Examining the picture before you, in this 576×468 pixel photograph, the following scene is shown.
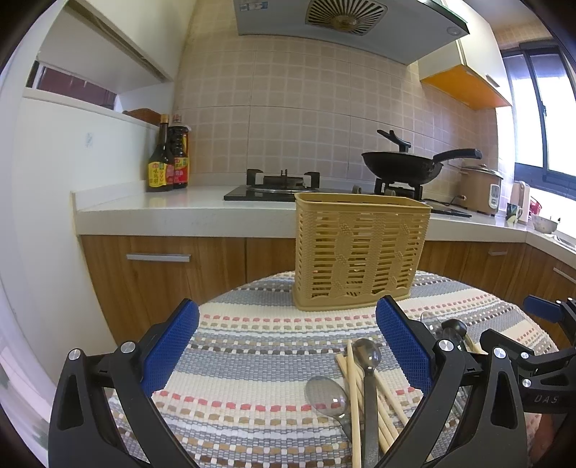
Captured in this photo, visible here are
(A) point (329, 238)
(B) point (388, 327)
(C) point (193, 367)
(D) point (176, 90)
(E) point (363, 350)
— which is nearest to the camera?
(B) point (388, 327)

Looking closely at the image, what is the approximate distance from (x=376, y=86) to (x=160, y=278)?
1.172 m

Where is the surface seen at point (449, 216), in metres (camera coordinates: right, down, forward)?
(0.435, -0.060, 0.477)

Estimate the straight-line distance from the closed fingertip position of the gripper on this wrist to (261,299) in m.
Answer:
0.187

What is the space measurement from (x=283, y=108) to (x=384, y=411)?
100.9cm

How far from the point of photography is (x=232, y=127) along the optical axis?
2.762 ft

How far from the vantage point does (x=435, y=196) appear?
103.4 centimetres

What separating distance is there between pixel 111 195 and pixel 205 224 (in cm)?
37.2

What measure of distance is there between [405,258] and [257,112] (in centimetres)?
84.8

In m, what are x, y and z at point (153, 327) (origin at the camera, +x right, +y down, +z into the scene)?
(-0.056, 0.037, 0.075)

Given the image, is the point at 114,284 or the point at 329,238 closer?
the point at 329,238

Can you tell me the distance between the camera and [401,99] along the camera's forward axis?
2.832 ft

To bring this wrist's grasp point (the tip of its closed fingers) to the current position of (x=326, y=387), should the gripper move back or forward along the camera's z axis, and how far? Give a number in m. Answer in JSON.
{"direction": "forward", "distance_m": 0.040}

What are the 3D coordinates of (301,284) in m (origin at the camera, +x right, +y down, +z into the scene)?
(0.017, 0.058, 0.279)

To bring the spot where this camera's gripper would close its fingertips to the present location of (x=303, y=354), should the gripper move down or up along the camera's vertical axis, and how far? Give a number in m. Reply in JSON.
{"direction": "down", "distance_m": 0.087}

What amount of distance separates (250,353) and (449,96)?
1.559 metres

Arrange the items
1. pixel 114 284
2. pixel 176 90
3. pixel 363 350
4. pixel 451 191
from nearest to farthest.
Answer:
1. pixel 363 350
2. pixel 114 284
3. pixel 176 90
4. pixel 451 191

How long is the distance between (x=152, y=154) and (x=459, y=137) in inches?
62.61

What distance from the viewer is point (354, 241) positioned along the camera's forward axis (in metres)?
0.256

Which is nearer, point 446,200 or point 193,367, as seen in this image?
point 193,367

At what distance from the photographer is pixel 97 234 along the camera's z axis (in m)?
0.333

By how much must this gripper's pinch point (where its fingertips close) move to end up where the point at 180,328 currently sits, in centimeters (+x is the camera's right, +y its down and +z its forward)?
(-4.7, 0.5, -4.7)

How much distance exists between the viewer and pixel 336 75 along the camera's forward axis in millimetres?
807

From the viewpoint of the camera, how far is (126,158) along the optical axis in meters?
0.516

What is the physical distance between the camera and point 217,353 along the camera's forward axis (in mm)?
205

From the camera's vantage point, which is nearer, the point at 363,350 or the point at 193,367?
the point at 193,367

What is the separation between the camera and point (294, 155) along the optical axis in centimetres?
91.0
